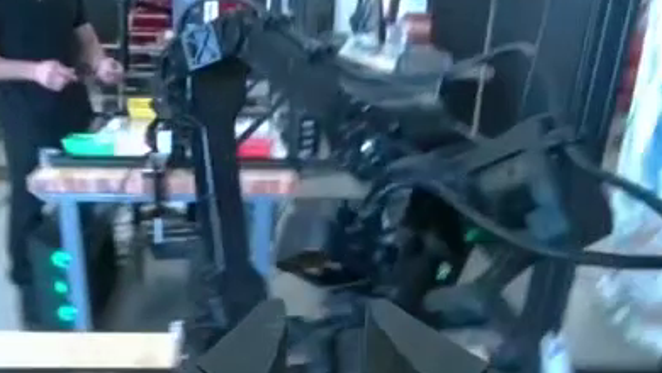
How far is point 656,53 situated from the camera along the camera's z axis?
2613 mm

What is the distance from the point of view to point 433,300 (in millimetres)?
311

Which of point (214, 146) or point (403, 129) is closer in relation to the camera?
point (403, 129)

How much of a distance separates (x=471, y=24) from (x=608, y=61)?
13.558ft

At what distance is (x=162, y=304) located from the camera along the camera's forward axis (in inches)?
88.67

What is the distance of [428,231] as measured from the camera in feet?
1.088

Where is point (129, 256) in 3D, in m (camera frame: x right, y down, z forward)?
(-0.998, 0.348, 2.626)

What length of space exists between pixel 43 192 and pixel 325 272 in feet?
4.927

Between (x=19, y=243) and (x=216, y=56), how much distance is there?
2.010 m

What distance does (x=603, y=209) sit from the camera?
0.321m

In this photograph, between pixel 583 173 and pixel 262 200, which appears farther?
pixel 262 200

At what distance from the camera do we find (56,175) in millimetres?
1577

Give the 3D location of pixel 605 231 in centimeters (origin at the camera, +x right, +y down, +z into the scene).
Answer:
(15.1, 2.6, 31.7)

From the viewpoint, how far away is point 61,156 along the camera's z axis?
5.679 feet

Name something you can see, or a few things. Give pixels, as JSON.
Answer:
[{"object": "person", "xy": [31, 41]}]

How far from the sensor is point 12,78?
1.689 metres

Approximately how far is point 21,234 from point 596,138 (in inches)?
84.68

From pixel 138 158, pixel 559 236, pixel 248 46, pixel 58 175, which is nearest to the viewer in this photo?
pixel 559 236
